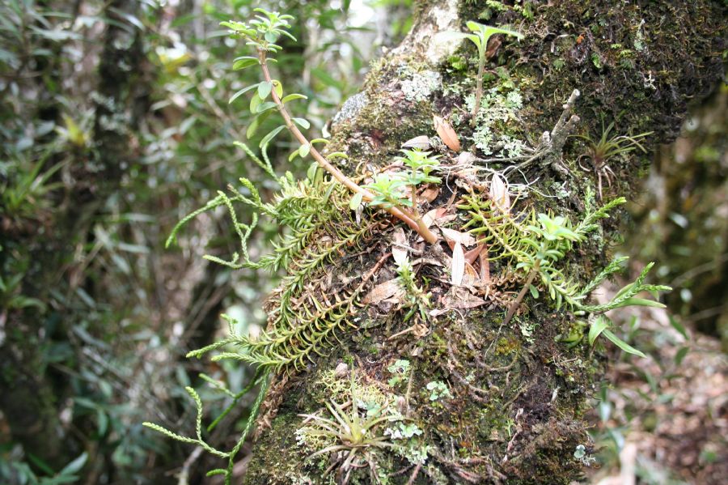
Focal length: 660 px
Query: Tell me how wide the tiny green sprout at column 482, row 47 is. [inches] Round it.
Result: 2 in
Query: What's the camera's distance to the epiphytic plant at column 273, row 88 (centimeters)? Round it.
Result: 47 cm
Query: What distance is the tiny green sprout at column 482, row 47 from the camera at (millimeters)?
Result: 480 mm
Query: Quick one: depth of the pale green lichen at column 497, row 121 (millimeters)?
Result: 507 mm
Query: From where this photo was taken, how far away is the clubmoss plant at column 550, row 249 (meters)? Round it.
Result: 0.45 m
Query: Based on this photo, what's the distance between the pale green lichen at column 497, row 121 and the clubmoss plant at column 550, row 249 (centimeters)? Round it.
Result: 12 cm
